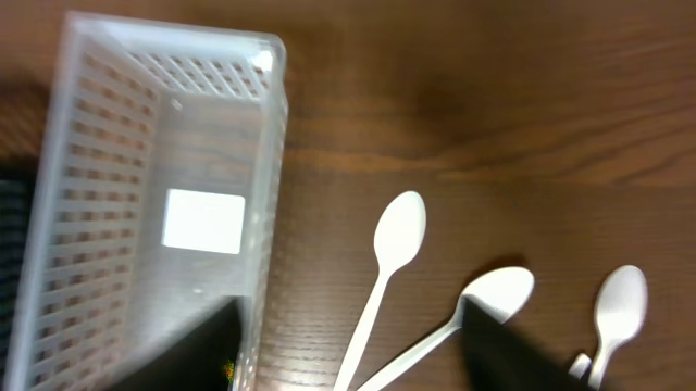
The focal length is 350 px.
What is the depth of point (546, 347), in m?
0.28
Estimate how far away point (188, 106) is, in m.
0.28
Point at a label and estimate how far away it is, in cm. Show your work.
Pixel: (202, 219)
Opposite edges: (165, 217), (241, 225)
Apparent size = sqrt((241 - 165)^2 + (225 - 217)^2) = 76 px
Actual size ≈ 6.1 cm
Distance from the camera = focal length * actual size / apparent size = 350 * 6.1 / 76 = 28.1 cm
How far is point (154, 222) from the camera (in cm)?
27.9
